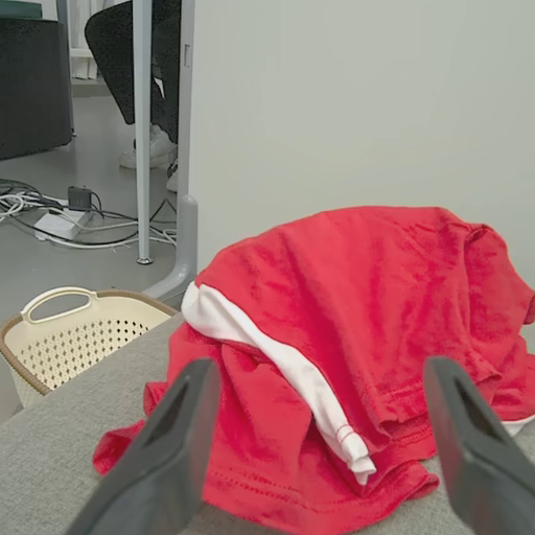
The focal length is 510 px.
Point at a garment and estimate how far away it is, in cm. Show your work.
Position in the image: (354, 281)
Endpoints: (259, 234), (436, 487)
Size in pixels = √((436 - 259)² + (487 - 234)²) = 309 px
Actual size ≈ 17.2 cm
Distance = focal length × actual size / size in pixels = 510 × 17.2 / 309 = 28.4 cm
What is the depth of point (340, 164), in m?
0.838
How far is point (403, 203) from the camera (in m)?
0.822
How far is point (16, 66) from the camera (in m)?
1.700
